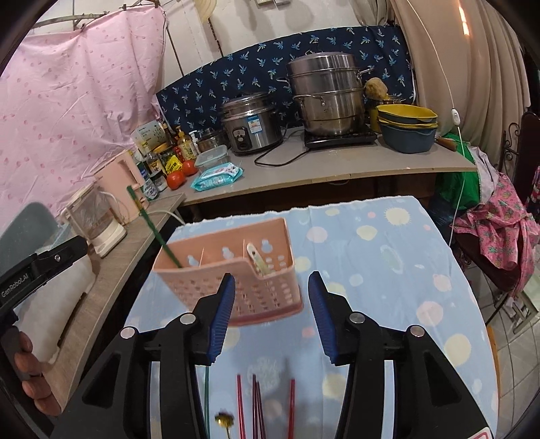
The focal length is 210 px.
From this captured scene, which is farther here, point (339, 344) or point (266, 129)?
point (266, 129)

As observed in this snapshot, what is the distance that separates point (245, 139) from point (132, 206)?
1.764ft

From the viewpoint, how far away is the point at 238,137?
83.5cm

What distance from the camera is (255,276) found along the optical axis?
25.0 centimetres

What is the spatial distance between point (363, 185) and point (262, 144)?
1.501 feet

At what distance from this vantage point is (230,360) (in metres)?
0.268

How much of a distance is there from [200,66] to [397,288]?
1.400 m

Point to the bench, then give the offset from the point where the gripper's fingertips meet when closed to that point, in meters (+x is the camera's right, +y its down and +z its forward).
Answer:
[388,257], offset (0.216, 0.019, 0.214)

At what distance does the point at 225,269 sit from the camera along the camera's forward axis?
237 mm

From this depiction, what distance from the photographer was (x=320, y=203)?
29.26 inches

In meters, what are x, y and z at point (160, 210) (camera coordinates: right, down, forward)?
(-0.371, -0.054, 0.627)

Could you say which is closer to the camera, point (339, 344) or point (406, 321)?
point (339, 344)

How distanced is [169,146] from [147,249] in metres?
0.741

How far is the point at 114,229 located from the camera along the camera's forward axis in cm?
58.9

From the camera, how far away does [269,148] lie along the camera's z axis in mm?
888

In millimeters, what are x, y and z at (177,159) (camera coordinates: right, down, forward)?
(-483, -346, 955)

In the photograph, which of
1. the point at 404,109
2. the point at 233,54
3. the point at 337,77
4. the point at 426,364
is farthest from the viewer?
the point at 233,54

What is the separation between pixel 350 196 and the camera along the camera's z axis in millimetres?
719
